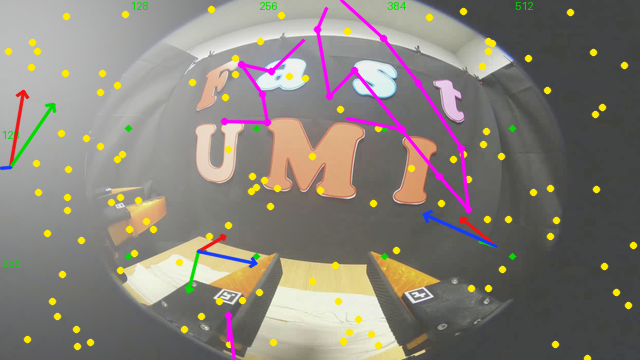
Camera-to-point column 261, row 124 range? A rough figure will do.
The depth of point column 261, row 124 is 574 millimeters.
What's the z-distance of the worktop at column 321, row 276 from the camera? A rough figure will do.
Looking through the camera, the worktop at column 321, row 276 is about 566 millimeters away.
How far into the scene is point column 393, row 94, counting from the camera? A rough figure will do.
In this image, the depth of point column 393, row 94 is roughly 552 millimeters.
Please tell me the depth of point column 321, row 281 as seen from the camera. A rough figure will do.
The depth of point column 321, row 281 is 526 millimeters.
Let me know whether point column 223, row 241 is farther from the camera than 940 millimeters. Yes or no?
no
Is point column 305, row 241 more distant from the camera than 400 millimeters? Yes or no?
yes
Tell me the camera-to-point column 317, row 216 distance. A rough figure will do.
The z-distance from the camera to point column 317, row 216 is 630 millimeters.
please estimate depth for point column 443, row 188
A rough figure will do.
The distance between the lens and point column 443, row 188 is 610 millimeters.
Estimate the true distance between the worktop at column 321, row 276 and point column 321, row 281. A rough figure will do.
Straight-line distance, the worktop at column 321, row 276 to point column 321, row 281: 40 millimeters.
